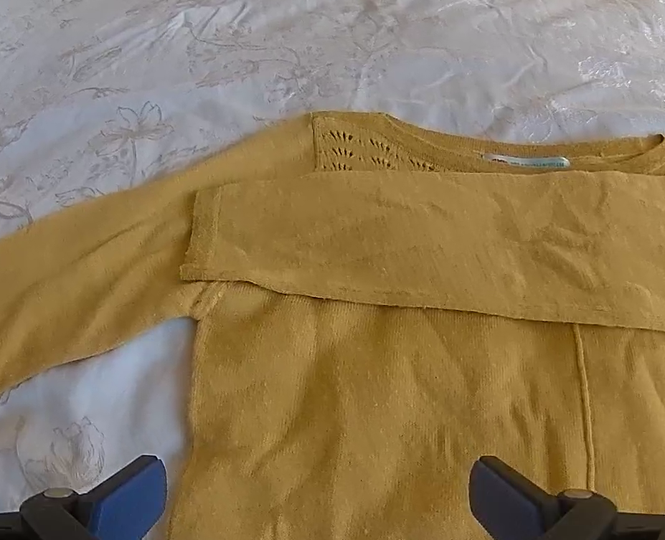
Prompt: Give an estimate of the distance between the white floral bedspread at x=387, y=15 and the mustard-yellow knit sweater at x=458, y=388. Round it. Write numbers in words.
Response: fifteen inches

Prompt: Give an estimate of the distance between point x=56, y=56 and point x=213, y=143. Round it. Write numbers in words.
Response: thirteen inches

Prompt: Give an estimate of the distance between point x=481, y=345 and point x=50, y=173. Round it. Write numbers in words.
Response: thirteen inches

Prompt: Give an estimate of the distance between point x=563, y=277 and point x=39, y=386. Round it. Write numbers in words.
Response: twelve inches

